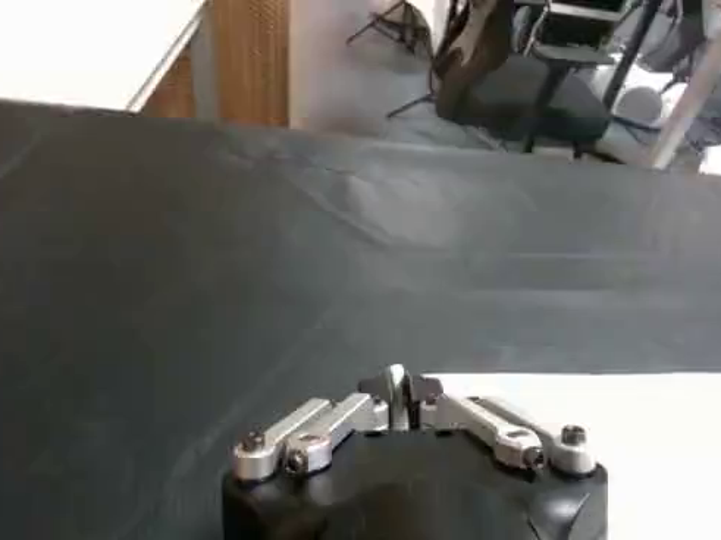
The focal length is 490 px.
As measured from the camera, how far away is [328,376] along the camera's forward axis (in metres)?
0.23

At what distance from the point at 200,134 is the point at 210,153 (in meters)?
0.03

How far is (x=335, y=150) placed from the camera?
38.3 centimetres

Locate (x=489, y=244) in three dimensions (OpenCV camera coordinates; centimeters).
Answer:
(8.6, -1.7, 31.8)

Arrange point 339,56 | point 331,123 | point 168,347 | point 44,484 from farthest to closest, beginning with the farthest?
point 339,56 → point 331,123 → point 168,347 → point 44,484

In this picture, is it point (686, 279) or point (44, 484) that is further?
point (686, 279)

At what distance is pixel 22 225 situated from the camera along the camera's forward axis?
0.28 meters

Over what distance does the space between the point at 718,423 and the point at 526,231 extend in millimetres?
157

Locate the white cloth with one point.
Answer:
(702, 439)

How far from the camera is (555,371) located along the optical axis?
246 millimetres

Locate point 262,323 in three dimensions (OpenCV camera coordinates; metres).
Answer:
(-0.050, 0.027, 0.250)

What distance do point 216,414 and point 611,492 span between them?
0.566 ft

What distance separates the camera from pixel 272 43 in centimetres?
87.0

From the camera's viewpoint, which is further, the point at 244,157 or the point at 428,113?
the point at 428,113

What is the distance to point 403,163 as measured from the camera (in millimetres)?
378

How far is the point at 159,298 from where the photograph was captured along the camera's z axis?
10.04 inches

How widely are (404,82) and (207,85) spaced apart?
199.6 cm

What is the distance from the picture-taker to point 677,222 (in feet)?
1.18
